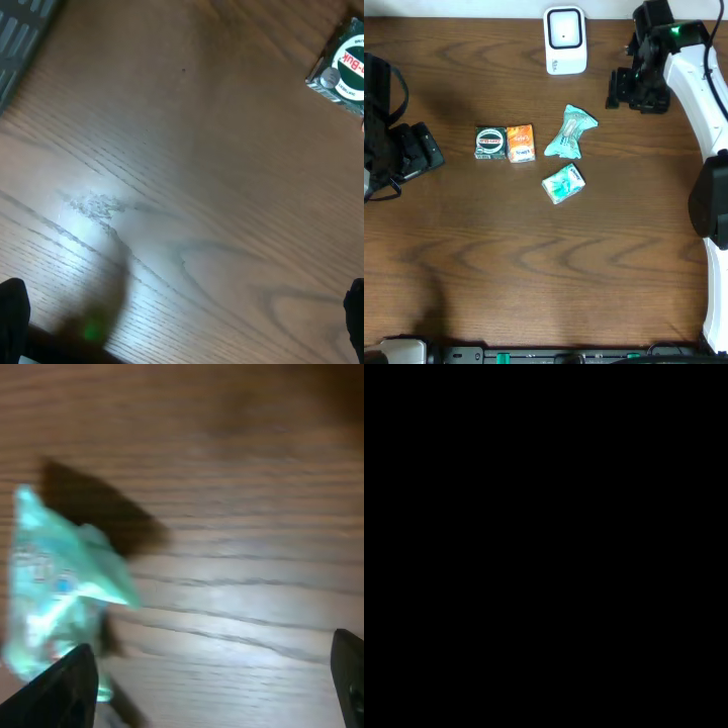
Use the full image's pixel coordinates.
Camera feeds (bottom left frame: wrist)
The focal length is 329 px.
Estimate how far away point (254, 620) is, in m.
0.18
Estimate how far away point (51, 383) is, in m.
0.16
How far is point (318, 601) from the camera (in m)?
0.17
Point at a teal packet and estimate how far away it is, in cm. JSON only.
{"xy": [57, 591], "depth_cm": 15.0}
